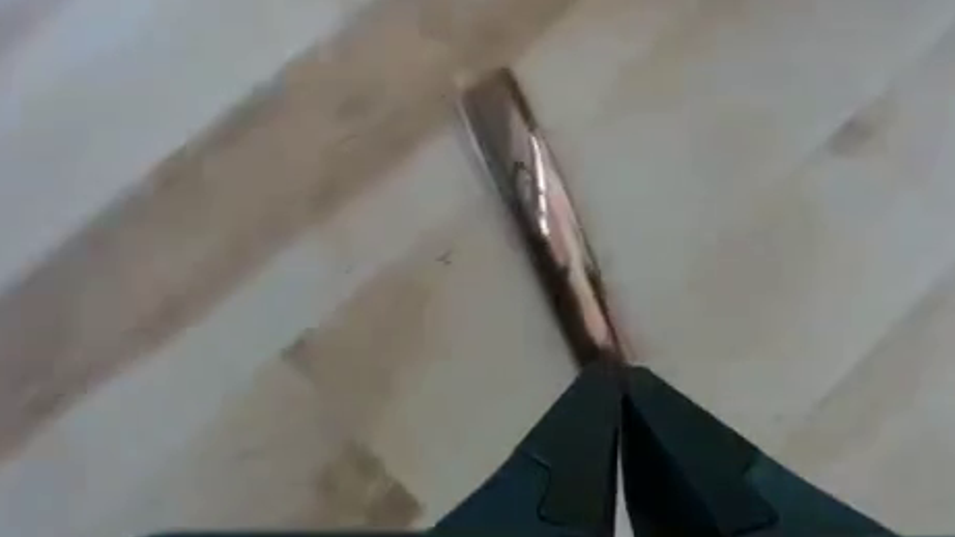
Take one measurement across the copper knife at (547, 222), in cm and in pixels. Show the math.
True span ~ 1.3 cm
Endpoints: (522, 235), (574, 209)
Span in pixels = sqrt((574 - 522)**2 + (235 - 209)**2) = 58 px
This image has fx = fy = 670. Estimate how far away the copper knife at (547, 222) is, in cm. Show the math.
Distance = focal length * true span / span in pixels = 670 * 1.3 / 58 = 15.0 cm
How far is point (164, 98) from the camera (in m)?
0.141
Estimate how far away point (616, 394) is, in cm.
9.3
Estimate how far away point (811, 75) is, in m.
0.168
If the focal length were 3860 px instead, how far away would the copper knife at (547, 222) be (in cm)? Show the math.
Distance = focal length * true span / span in pixels = 3860 * 1.3 / 58 = 86.5 cm
